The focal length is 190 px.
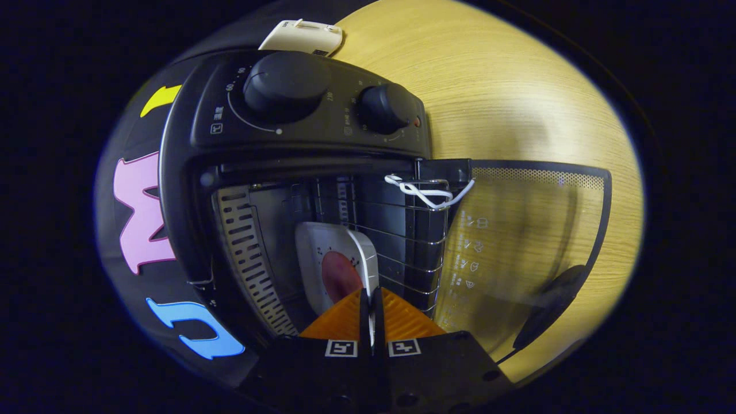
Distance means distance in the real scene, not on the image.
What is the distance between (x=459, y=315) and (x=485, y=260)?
7.5 centimetres

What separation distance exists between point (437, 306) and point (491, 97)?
0.248 m

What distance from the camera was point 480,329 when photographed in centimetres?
12.7

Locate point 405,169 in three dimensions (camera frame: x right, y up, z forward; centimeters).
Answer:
(2.4, 3.5, 13.4)

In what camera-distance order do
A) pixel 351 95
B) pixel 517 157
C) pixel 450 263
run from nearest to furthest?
pixel 351 95 < pixel 517 157 < pixel 450 263

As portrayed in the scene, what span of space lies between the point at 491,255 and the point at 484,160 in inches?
3.70

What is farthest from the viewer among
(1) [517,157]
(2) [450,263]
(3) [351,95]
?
(2) [450,263]

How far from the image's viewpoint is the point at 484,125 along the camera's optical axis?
0.415 feet

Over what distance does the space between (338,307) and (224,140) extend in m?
0.128

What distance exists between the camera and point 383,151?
0.351 feet

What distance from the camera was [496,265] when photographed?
0.419 feet

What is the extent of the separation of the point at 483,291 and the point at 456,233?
0.072 metres

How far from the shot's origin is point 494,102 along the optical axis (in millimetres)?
114

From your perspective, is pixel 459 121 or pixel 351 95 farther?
pixel 459 121

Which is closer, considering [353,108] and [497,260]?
[353,108]

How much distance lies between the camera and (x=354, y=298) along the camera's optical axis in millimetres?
125

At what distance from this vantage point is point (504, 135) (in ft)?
0.383

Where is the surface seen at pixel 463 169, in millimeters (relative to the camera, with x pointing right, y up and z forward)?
(66, 33, 121)

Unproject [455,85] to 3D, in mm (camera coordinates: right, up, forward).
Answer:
(85, 148, 134)

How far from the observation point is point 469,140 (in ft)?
0.451

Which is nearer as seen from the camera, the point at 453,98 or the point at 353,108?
the point at 353,108

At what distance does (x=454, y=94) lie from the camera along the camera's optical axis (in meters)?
0.137
